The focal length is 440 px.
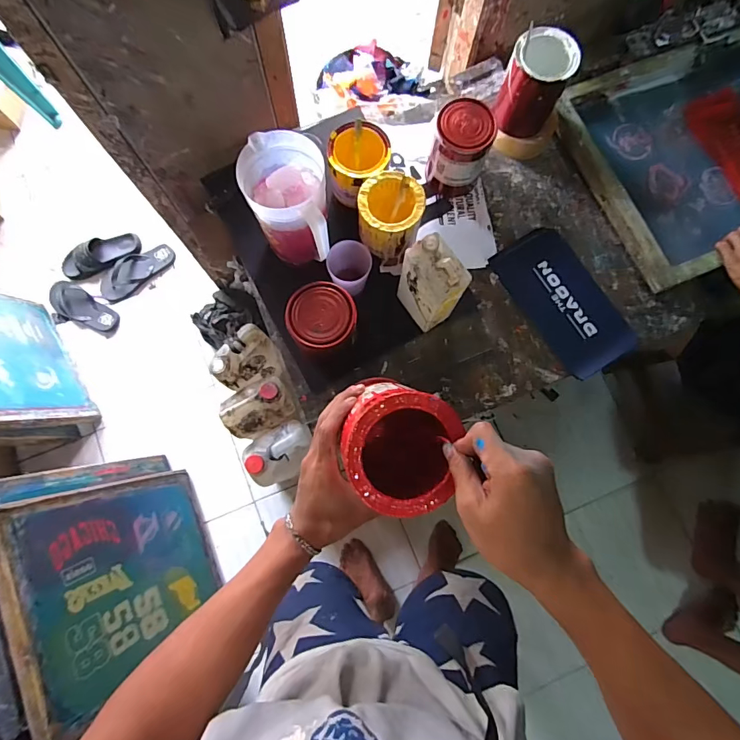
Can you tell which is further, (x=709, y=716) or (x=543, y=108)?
(x=543, y=108)

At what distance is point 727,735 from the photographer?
0.281m

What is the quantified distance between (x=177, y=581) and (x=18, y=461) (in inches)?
27.76

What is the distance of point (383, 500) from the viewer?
1.262 feet

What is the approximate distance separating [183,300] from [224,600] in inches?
52.01

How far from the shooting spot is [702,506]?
1.387 m

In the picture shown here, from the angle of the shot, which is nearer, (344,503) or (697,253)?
(344,503)

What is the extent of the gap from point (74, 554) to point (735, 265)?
1457 millimetres

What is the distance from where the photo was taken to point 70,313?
1.490 m

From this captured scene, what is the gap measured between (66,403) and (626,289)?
5.035 ft

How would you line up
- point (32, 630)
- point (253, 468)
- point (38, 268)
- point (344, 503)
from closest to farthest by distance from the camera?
point (344, 503) → point (32, 630) → point (253, 468) → point (38, 268)

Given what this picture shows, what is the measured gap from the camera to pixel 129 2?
0.601 metres

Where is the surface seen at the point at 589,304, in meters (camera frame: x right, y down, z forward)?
(0.426, -0.128, 0.851)

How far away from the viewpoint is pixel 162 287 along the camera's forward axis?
1.538 metres

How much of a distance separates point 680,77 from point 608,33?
209 millimetres

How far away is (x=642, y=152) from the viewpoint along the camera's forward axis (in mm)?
921

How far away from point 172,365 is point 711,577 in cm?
182.2

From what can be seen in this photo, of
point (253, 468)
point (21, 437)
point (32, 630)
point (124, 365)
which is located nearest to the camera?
point (32, 630)

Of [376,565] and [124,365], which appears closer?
[376,565]

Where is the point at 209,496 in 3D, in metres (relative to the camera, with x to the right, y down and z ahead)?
(-0.525, 0.412, 1.422)

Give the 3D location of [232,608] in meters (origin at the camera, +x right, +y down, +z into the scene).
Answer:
(-0.123, 0.214, 0.392)

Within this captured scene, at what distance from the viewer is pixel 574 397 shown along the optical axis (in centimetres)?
146.0

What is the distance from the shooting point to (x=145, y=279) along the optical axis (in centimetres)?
153.9
